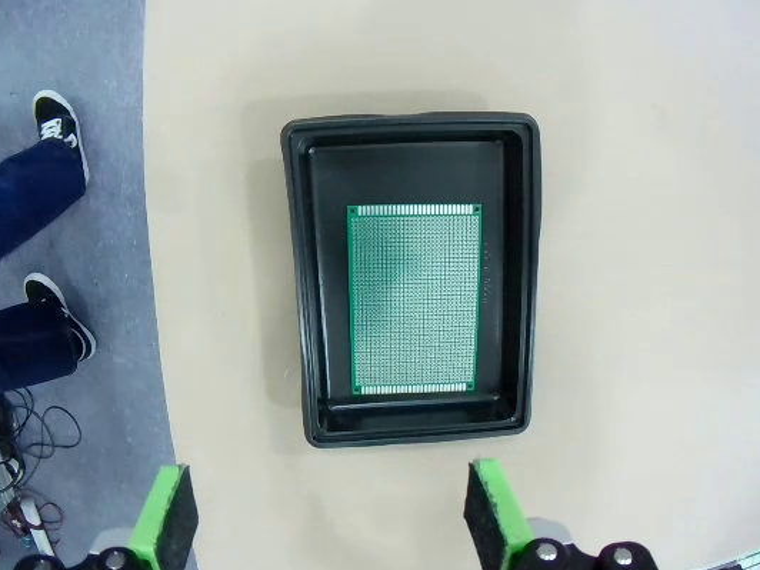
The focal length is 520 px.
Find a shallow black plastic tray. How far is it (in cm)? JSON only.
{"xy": [426, 157], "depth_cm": 28.4}
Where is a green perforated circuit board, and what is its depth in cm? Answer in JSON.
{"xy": [413, 252], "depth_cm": 30.1}
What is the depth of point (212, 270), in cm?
31.0
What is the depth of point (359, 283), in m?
0.31
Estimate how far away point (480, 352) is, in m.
0.32
